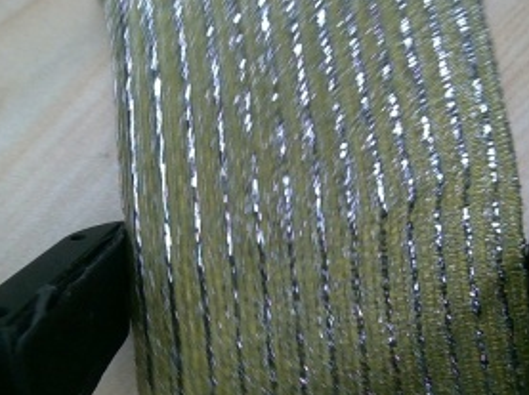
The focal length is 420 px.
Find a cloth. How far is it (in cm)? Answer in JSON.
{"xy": [333, 327], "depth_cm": 8.2}
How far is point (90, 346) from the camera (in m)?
0.07
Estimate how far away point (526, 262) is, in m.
0.08
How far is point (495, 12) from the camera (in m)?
0.11
